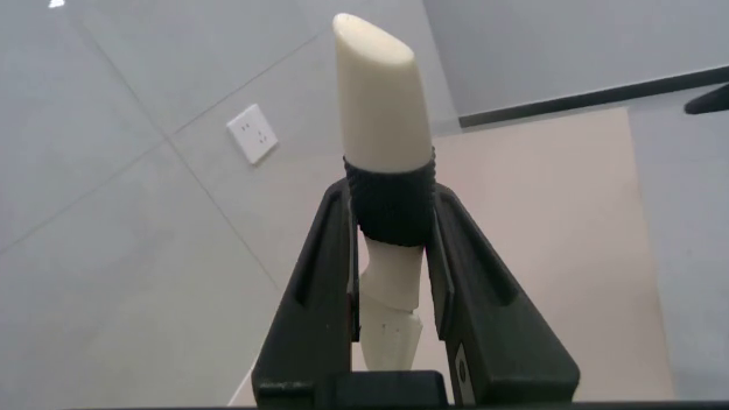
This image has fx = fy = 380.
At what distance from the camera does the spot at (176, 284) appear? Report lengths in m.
0.570 metres.
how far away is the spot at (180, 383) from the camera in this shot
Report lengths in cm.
It's roughly 56.3 centimetres from the lens.
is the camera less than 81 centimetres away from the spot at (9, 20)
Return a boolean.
True
